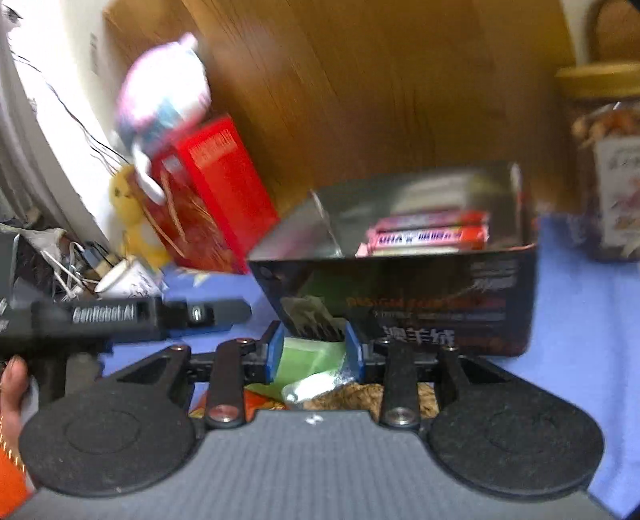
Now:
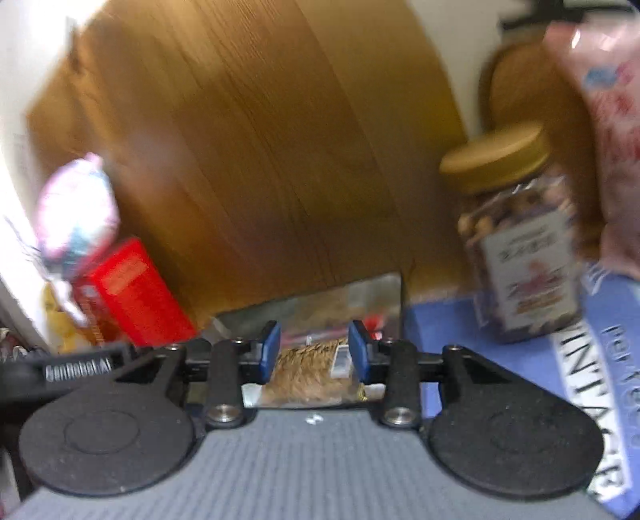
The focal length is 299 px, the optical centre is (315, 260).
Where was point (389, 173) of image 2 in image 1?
[506, 74]
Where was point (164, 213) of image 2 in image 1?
[262, 93]
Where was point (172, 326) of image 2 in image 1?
[254, 208]
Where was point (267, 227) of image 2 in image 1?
[377, 109]
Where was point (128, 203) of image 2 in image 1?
[221, 83]
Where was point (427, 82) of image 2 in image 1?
[545, 3]
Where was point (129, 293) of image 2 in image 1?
[215, 169]
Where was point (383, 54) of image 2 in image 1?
out of view
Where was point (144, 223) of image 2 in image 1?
[237, 104]
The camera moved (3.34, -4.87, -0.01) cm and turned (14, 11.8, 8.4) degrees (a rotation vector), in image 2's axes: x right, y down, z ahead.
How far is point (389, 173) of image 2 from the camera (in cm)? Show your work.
In image 1: (506, 74)
Lens distortion: too large to triangulate
Estimated depth ≈ 22.4 cm
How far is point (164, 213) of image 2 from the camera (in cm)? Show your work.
In image 1: (262, 93)
Lens distortion: too large to triangulate
Estimated depth ≈ 34.4 cm
